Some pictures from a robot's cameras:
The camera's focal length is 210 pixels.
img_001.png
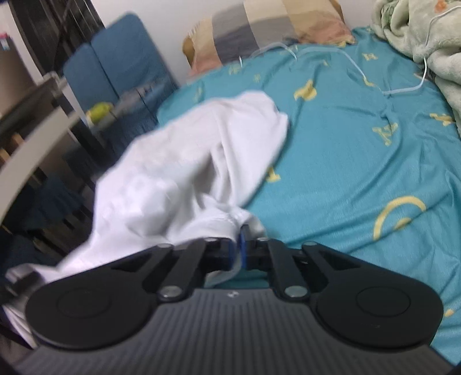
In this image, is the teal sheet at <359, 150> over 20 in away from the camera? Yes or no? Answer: no
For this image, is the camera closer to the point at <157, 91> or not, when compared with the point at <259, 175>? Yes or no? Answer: no
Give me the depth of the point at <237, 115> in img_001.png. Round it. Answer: 15 in
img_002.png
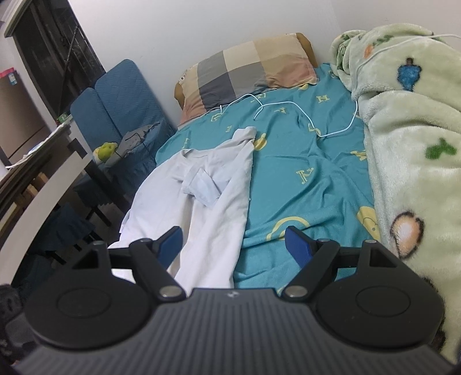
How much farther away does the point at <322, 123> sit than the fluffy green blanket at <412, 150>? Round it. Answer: 15 in
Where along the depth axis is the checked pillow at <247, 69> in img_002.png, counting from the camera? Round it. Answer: 38 in
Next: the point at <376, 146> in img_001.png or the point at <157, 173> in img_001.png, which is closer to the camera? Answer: the point at <157, 173> in img_001.png
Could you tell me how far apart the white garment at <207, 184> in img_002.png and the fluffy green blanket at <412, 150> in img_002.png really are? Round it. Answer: 16 in
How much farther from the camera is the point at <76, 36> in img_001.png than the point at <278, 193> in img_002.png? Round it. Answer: 24 in
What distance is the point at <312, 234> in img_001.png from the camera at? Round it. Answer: 7 in
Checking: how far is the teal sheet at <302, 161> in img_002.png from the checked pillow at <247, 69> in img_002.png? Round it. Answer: 28 in
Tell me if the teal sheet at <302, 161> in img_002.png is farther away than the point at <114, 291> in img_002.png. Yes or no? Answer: yes
